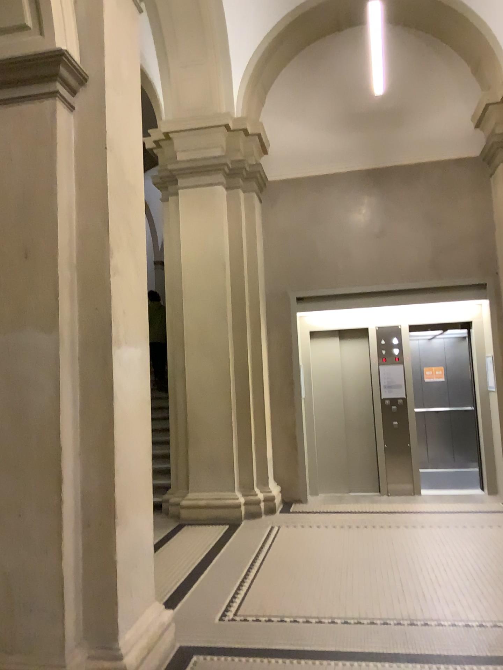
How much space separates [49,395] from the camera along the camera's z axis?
2.70 metres

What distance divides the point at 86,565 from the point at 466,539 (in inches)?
130

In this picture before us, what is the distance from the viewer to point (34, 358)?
108 inches

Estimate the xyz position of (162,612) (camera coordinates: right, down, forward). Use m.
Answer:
(-0.53, 1.71, 3.33)

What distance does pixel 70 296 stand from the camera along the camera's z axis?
9.16 ft

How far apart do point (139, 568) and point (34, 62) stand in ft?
8.88

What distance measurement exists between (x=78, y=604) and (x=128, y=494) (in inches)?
22.3

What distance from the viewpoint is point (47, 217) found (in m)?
2.82

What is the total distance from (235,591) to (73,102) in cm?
338

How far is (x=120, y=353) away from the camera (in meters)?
3.00

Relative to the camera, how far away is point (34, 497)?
8.76 ft

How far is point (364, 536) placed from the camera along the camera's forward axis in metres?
4.99

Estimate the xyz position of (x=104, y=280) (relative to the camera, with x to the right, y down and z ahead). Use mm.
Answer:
(-759, -249, 2898)

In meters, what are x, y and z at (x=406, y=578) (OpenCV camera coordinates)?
(1.15, 1.85, 4.11)

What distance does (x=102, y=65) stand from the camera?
3080mm

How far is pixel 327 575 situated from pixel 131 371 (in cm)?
236

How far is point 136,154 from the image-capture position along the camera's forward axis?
11.1ft

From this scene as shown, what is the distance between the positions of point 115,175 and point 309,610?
298 cm
